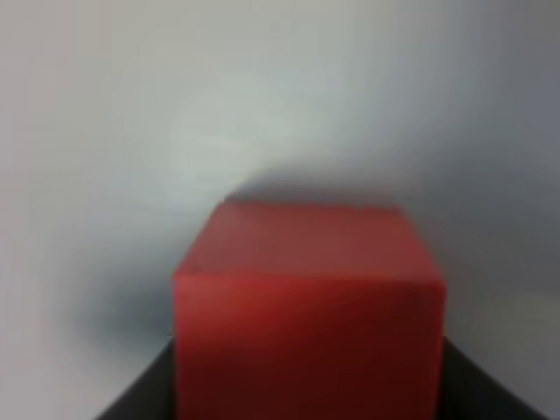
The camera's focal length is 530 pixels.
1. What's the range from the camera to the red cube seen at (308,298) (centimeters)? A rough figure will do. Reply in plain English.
The red cube seen at (308,298) appears at a camera distance of 8cm.
